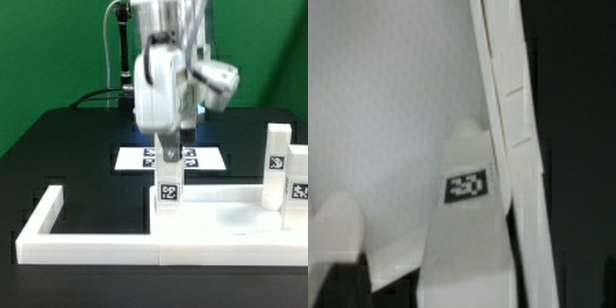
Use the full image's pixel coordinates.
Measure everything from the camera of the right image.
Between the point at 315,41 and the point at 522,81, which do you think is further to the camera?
the point at 315,41

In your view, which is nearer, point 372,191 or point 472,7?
point 472,7

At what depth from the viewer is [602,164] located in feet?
0.71

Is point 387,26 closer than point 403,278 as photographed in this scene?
Yes

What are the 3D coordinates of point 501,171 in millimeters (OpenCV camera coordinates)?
(26, 7, 188)

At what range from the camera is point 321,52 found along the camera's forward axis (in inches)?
7.97

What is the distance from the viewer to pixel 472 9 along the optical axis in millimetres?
171

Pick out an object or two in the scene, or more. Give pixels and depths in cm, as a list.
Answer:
- tabletop (374, 81): 20.5 cm
- leg (485, 267): 9.3 cm

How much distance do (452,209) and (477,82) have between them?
0.09 metres

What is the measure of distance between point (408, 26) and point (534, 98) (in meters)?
0.10

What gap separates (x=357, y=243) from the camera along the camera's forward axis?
0.21m

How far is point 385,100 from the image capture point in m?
0.21

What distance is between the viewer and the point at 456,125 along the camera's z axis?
20.9cm

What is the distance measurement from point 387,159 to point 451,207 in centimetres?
10.6

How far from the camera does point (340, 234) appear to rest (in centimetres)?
19.7

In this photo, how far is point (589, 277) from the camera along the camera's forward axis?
0.23 meters

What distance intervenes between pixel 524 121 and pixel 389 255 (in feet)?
0.37

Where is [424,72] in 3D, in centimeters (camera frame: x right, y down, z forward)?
(-2.7, -3.3, 20.3)
